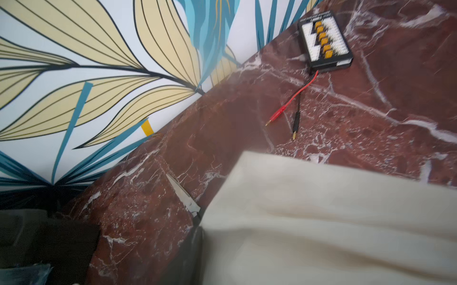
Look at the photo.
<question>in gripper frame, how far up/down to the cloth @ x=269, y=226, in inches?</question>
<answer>4.1 inches down</answer>
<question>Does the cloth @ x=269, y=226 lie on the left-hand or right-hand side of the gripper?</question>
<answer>right</answer>
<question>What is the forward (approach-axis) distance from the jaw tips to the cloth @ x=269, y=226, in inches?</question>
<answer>about 3.2 inches</answer>
